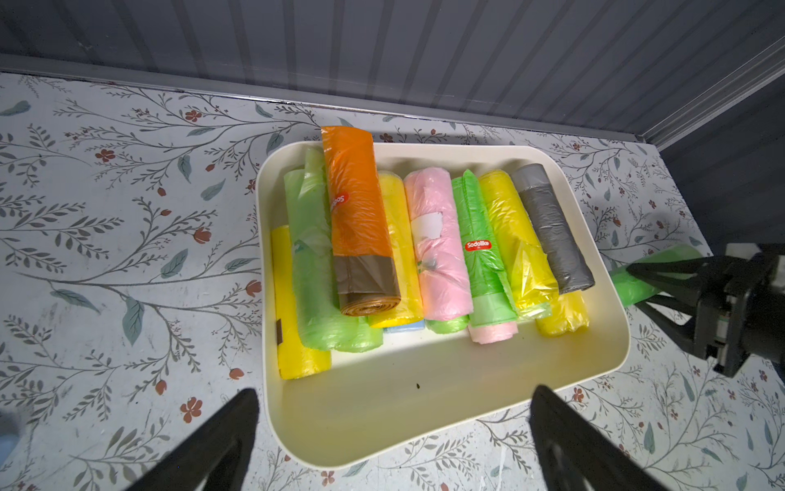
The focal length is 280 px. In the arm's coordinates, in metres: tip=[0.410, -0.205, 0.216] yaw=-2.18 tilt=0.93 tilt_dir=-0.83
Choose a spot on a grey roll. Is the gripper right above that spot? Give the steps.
Grey roll: at (548, 230)
Going straight down, the gripper lands at: (336, 389)
Error right in the picture ≈ 0.208 m
Error up in the picture ≈ 0.145 m
Picture right, in the arm's axes = (cos(yaw), sin(yaw)) = (cos(-2.18), sin(-2.18)) = (-0.572, -0.820)
Picture up, in the arm's axes = (-sin(yaw), cos(yaw)) = (0.820, -0.572)
Move = error right × picture right + error up × picture up = 0.208 × (-0.572, -0.820) + 0.145 × (0.820, -0.572) = (0.000, -0.253) m
Target = tip + move = (0.410, -0.205) + (0.000, -0.253) = (0.410, -0.458) m
Distance to move = √(0.000² + (-0.253)²) = 0.253 m
Lined up (within 0.02 m)? 0.253 ≥ 0.02, so no
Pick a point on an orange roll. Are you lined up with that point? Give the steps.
Orange roll: at (361, 221)
Going straight down, the gripper lands at: (336, 389)
Error right in the picture ≈ -0.002 m
Error up in the picture ≈ 0.106 m
Picture right, in the arm's axes = (cos(yaw), sin(yaw)) = (cos(-2.18), sin(-2.18)) = (-0.572, -0.820)
Picture up, in the arm's axes = (-sin(yaw), cos(yaw)) = (0.820, -0.572)
Move = error right × picture right + error up × picture up = -0.002 × (-0.572, -0.820) + 0.106 × (0.820, -0.572) = (0.088, -0.059) m
Target = tip + move = (0.410, -0.205) + (0.088, -0.059) = (0.498, -0.264) m
Distance to move = √(0.088² + (-0.059)²) = 0.106 m
Lined up (within 0.02 m)? 0.106 ≥ 0.02, so no
